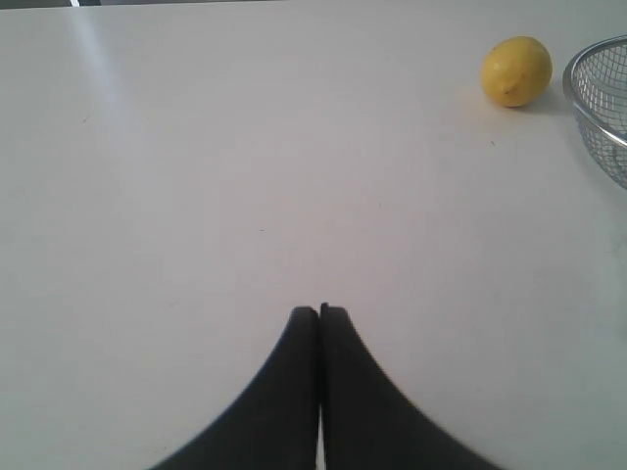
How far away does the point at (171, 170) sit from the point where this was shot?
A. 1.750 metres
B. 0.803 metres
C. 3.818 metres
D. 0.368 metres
D. 0.368 metres
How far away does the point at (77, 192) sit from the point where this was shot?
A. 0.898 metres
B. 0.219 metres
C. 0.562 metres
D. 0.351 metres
D. 0.351 metres
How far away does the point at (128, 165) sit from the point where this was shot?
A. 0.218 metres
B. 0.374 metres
B. 0.374 metres
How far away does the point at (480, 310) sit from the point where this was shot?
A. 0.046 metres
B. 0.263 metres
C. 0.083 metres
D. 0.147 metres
B. 0.263 metres
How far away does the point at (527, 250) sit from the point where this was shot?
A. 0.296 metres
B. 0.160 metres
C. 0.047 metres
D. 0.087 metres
A. 0.296 metres
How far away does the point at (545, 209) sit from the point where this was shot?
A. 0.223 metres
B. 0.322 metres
B. 0.322 metres
